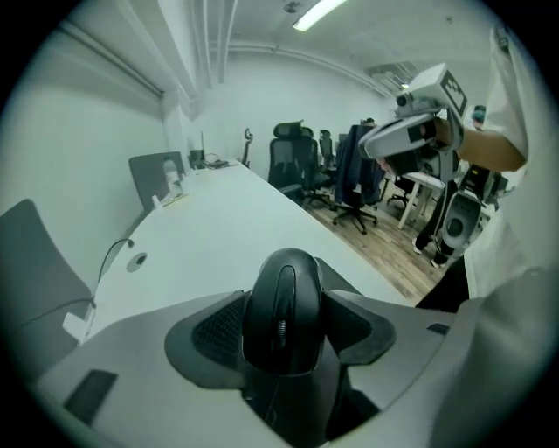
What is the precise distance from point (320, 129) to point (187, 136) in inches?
105.11

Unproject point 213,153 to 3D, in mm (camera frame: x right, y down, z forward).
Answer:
(-1219, -1308, 2094)

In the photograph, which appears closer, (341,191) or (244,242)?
(244,242)

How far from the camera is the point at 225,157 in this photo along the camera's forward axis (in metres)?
2.208

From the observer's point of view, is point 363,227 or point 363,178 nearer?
point 363,178

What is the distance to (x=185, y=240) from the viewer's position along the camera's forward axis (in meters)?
0.300

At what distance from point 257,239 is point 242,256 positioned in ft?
0.193

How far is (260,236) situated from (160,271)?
9.27 inches

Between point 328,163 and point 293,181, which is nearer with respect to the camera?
point 293,181

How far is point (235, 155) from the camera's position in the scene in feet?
7.412

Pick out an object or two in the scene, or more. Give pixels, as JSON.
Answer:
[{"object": "mouse", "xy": [283, 305]}]

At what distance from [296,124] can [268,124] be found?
1.603 meters

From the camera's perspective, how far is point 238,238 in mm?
301

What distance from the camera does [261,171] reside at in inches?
102.20

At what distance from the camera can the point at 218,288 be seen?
192 millimetres

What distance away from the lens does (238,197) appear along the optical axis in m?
0.532

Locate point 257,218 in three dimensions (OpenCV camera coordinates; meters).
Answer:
(-0.067, -0.019, 0.378)

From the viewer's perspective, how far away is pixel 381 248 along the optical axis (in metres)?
1.256
